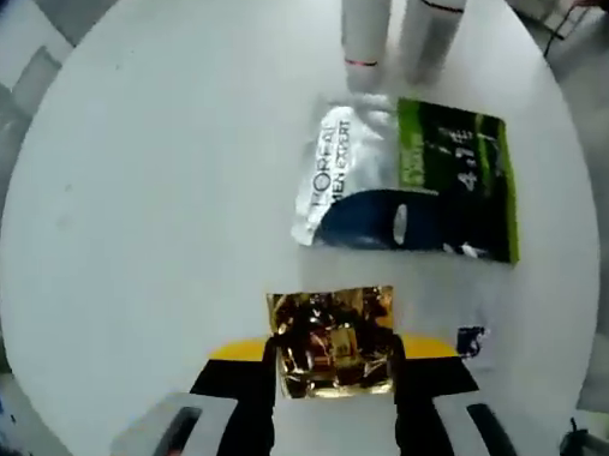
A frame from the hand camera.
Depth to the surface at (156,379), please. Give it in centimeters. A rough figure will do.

Roughly 15 centimeters from the viewpoint.

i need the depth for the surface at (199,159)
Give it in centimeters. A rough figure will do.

Somewhere near 18 centimeters.

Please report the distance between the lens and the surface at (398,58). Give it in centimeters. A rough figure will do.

18 centimeters or so.

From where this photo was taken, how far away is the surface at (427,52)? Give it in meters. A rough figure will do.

I'd say 0.13 meters.

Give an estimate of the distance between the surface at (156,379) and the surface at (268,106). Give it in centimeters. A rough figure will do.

Around 24 centimeters.

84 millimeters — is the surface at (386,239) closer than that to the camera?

no

